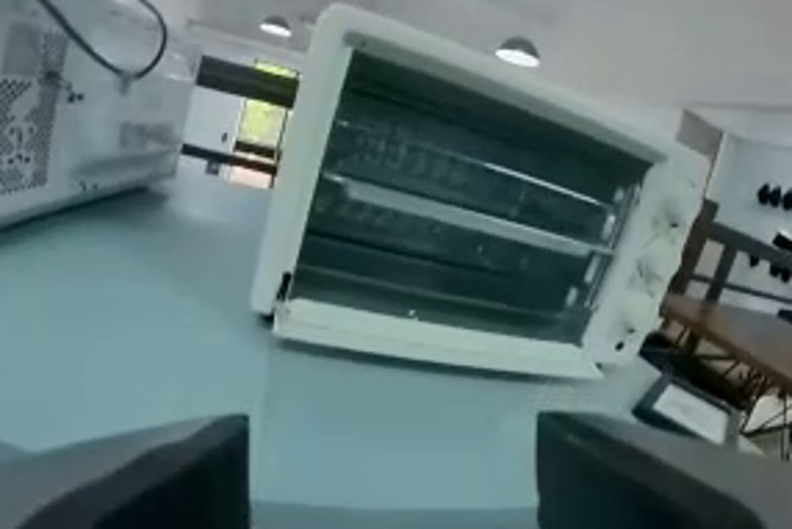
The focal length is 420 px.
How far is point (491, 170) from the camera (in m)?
0.367
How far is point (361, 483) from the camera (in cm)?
20.5
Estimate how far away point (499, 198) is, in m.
0.374
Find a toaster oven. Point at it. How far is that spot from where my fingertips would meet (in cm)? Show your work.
Where the fingertips would meet: at (425, 407), depth ≈ 11.0 cm
Toaster oven: at (430, 189), depth ≈ 35.6 cm
Ahead = object depth - fingertip depth = 35.6 - 11.0 = 24.6 cm
Right of the fingertips ≈ 2.1 cm
Down from the fingertips ≈ -7.6 cm
Distance = sqrt(ahead^2 + right^2 + down^2) = sqrt(24.6^2 + 2.1^2 + (-7.6)^2) = 25.8 cm
